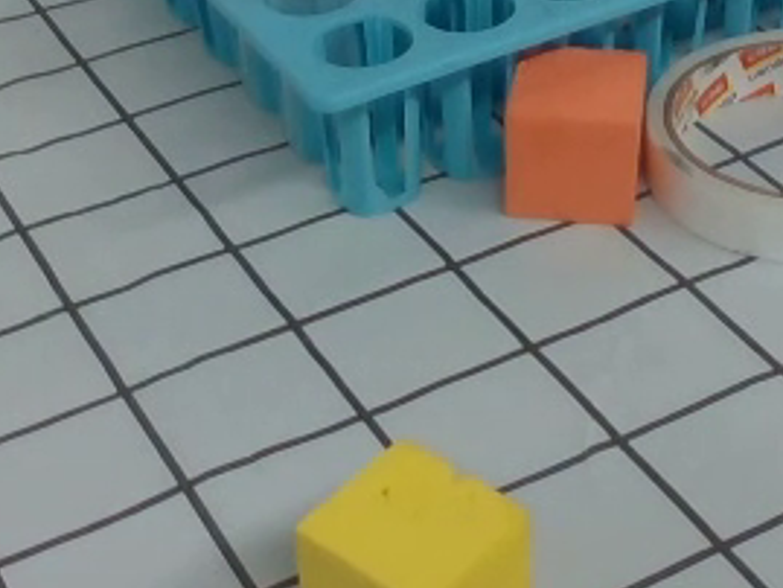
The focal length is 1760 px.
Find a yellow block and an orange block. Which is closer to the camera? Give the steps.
Yellow block: at (411, 554), depth ≈ 34.7 cm
Orange block: at (574, 103), depth ≈ 47.9 cm
Comparison: 34.7 < 47.9
Closer: yellow block
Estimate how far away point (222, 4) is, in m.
0.508
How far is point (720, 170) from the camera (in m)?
0.513
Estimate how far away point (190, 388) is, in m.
0.446
